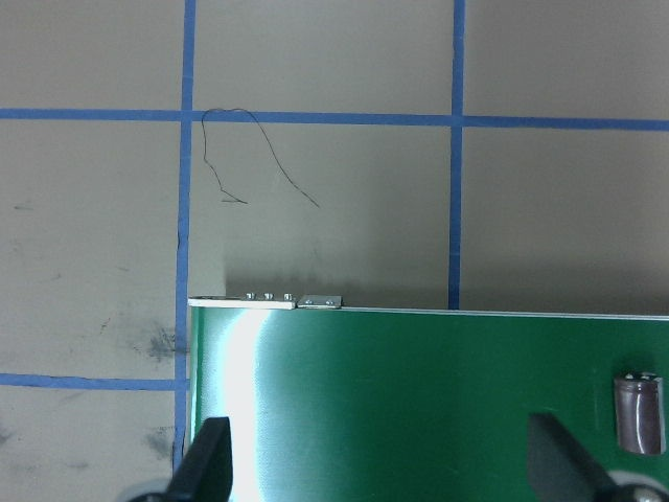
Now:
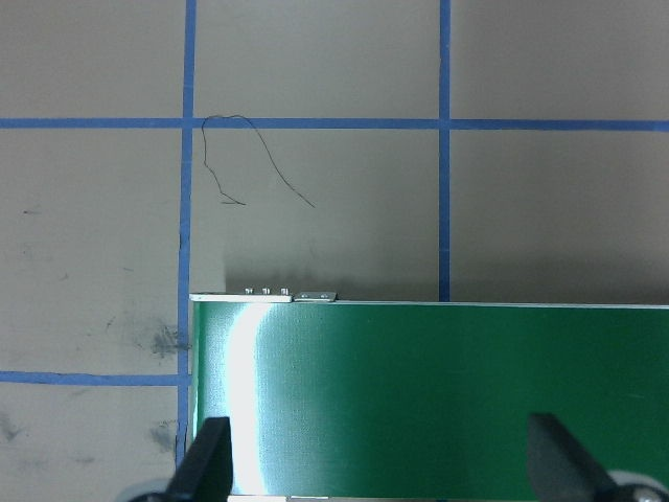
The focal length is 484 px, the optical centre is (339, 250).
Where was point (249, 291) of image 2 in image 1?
[250, 296]
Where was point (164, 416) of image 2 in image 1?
[161, 422]
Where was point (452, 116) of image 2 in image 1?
[464, 113]
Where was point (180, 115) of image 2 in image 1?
[178, 107]
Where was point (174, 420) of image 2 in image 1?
[171, 427]
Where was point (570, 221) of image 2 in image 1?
[586, 225]
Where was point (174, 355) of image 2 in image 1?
[171, 358]
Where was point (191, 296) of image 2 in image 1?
[190, 300]
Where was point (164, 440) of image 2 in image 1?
[161, 447]
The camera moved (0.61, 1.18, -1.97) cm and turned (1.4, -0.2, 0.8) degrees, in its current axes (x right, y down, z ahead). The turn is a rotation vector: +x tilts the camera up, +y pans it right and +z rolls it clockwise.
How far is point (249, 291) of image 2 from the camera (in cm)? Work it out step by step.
In image 1: (250, 296)
Lens distortion: small
Without the rotation = (250, 296) rotated by (-1.4, 0.2, -0.8) degrees = (252, 309)
Parallax in y = 309 - 291 = 18 px
Pixels from centre = 309 - 250 = 59 px
Depth = (focal length * move down - pixels from centre * move ahead) / parallax = (484 * 1.18 - 59 * (-1.97)) / 18 = (571.12 - (-116.23)) / 18 = 687.35 / 18 = 38.2 cm
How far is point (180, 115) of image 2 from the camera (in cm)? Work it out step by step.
In image 1: (178, 107)
Lens distortion: small
Without the rotation = (178, 107) rotated by (-1.4, 0.2, -0.8) degrees = (179, 122)
Parallax in y = 122 - 115 = 7 px, too small to triangulate
Depth: about 46.0 cm
